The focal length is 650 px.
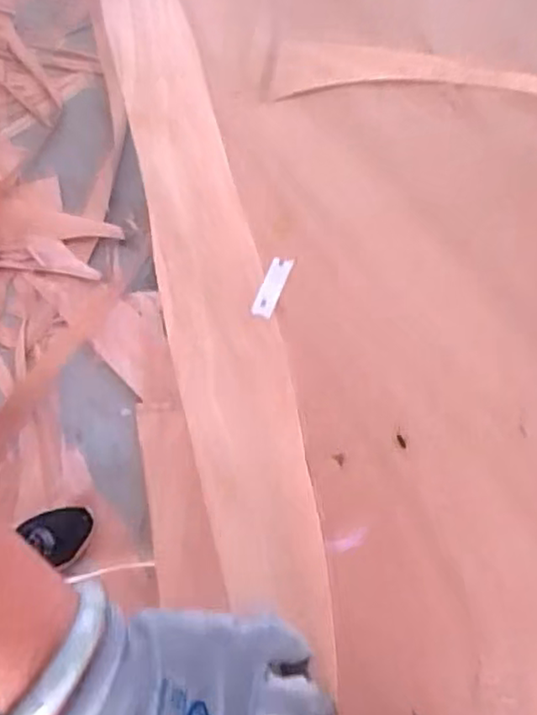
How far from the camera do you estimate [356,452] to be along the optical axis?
39.5 centimetres

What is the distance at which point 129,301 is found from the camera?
51.25 inches

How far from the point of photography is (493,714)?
1.122 ft

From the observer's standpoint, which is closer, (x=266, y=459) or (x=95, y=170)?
(x=266, y=459)

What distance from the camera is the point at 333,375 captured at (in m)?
0.41

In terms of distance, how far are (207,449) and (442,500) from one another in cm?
14.2

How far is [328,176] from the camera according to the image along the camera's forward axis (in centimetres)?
47.2

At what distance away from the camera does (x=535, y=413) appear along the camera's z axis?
40.8 cm

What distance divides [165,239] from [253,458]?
167 mm

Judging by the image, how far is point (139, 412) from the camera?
1216 mm

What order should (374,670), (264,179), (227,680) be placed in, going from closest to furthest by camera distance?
1. (227,680)
2. (374,670)
3. (264,179)

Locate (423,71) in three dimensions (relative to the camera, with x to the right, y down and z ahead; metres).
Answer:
(0.122, -0.225, 0.509)

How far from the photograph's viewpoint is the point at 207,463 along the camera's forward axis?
39.7 cm

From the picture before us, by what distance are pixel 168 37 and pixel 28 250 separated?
93.8 cm

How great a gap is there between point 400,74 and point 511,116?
0.09m

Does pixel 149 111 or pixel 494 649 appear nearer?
pixel 494 649

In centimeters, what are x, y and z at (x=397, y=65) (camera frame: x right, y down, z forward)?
(10.1, -23.0, 50.7)

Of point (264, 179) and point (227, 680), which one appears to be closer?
point (227, 680)

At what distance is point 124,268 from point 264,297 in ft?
3.15

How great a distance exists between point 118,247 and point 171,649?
1.13m

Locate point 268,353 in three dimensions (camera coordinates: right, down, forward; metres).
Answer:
(0.000, -0.003, 0.415)

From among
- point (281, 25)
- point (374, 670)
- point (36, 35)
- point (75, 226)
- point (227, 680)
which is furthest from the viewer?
point (36, 35)

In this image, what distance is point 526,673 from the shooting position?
0.35 metres
